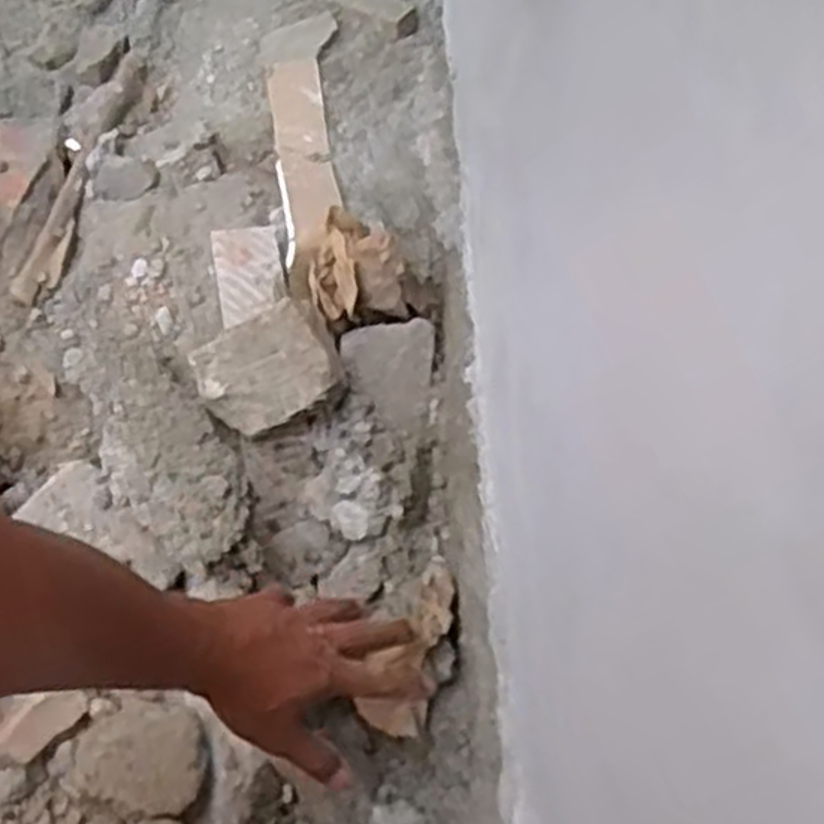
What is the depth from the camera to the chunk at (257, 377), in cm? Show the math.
Edges: (205, 404), (331, 341)
True span parallel to the image plane ≈ 11.5 cm
Span in pixels = √((331 − 205)² + (404 − 341)²) = 141 px
Focal length ≈ 1030 px
Depth = focal length × true span ÷ span in pixels = 1030 × 11.5 ÷ 141 = 84.0 cm
